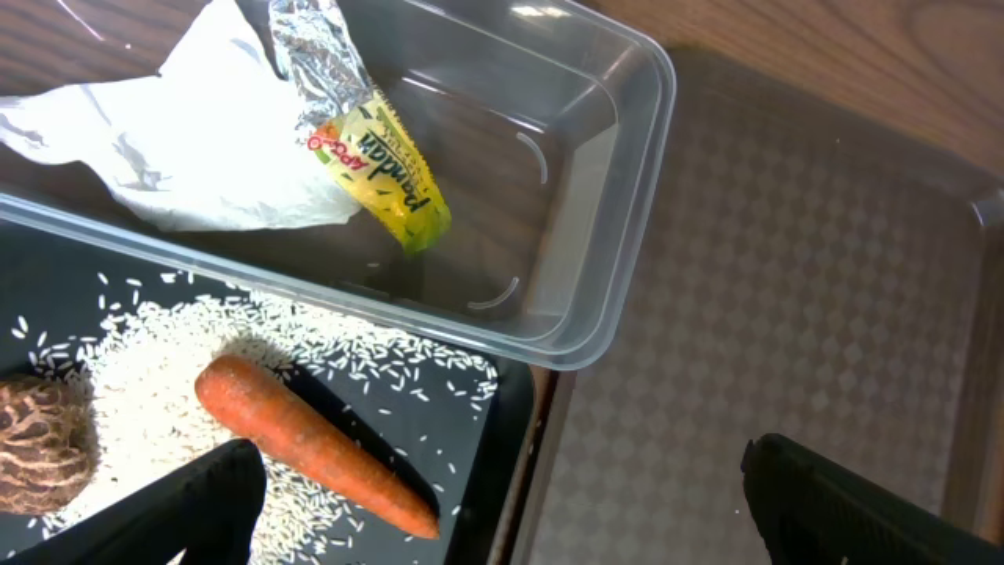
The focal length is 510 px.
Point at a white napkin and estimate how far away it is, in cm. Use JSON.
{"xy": [182, 135], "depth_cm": 23.2}
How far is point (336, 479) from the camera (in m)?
0.234
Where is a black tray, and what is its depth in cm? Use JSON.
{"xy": [50, 266], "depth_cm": 22.9}
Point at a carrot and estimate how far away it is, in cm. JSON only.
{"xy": [259, 410], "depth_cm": 22.1}
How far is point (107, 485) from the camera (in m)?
0.227
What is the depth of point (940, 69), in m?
0.355
